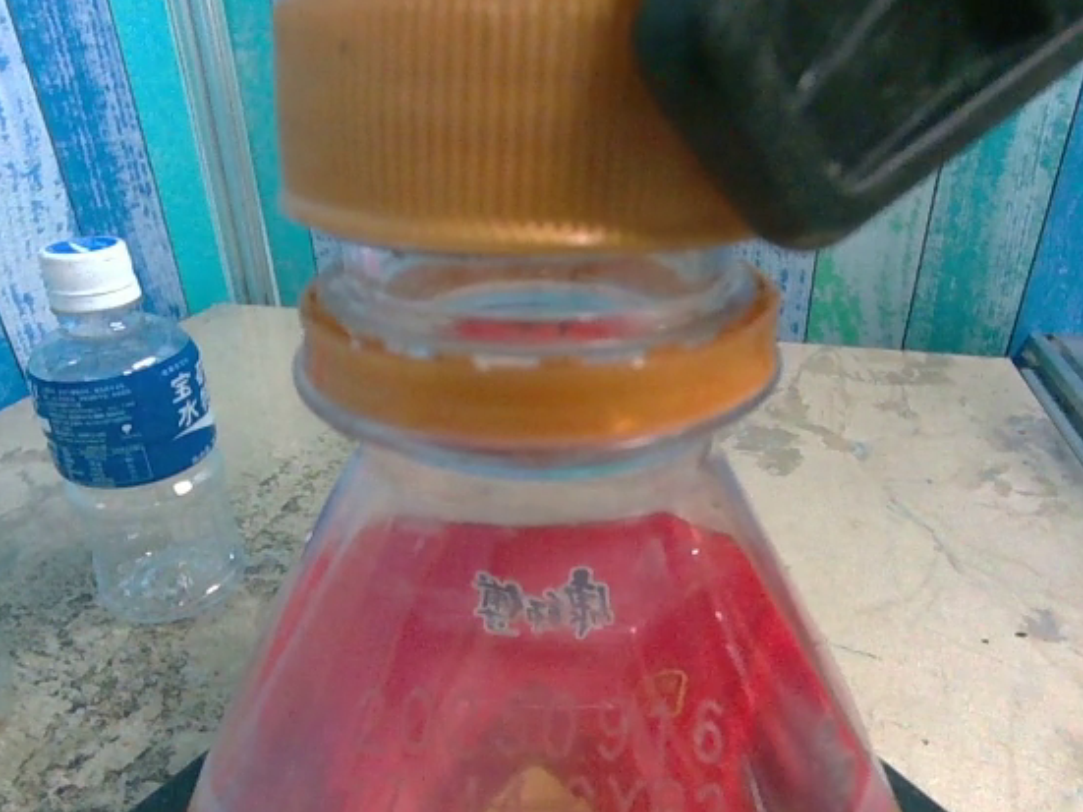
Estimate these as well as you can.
Longest side of the shorter blue-label bottle — how long, in inches?
=> 6.4 inches
